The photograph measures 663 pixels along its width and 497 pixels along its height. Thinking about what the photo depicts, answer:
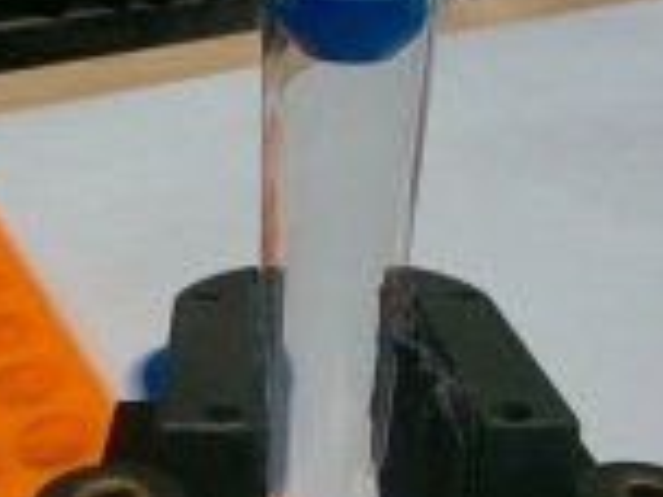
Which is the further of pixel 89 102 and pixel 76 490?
pixel 89 102

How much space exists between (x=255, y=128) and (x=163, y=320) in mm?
159

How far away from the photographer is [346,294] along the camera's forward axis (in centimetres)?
7.5

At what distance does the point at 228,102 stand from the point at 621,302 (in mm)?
221

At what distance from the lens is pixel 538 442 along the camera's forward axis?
0.075m

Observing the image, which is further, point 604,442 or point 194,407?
point 604,442

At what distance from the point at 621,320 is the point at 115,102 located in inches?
10.36

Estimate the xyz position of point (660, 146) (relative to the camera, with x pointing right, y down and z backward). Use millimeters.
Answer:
(156, -48, -477)

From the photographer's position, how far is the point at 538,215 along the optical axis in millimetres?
409

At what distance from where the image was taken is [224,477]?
0.246 feet

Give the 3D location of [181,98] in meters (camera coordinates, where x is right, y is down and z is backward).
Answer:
(-0.078, -0.076, -0.483)

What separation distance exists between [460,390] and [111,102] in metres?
0.418

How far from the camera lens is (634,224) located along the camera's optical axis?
411 millimetres

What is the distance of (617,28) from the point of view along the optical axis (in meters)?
0.621

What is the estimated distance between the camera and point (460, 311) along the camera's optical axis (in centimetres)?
9.2

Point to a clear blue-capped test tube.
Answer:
[338,298]

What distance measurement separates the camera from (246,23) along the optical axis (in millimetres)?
2268

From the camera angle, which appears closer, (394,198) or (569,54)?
(394,198)
